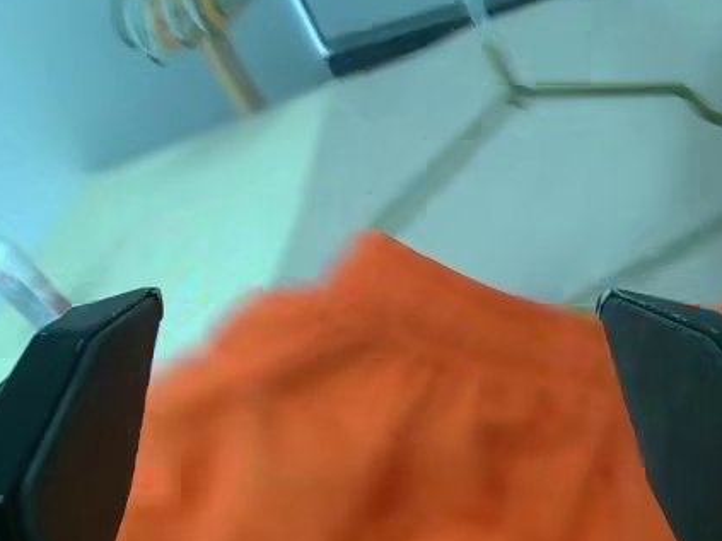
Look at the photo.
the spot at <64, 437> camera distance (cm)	6
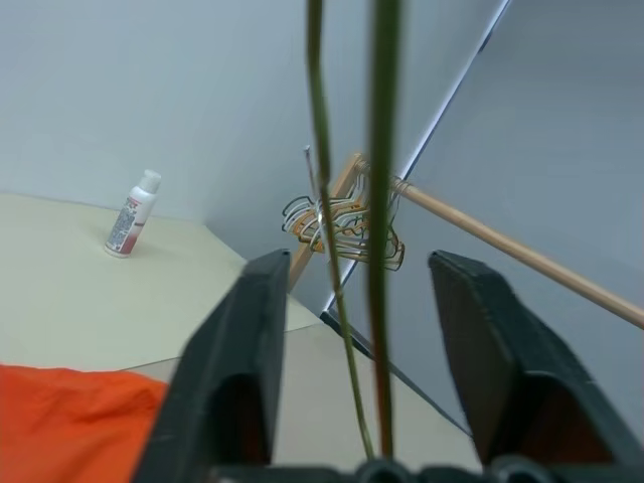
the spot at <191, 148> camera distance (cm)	75
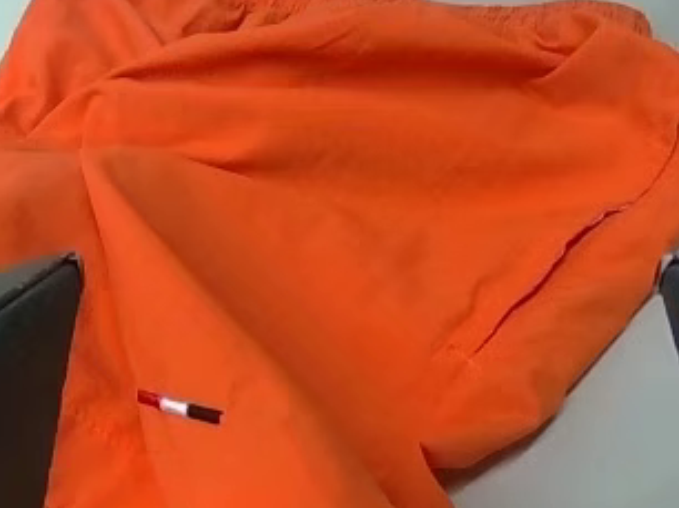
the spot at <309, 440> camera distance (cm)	19
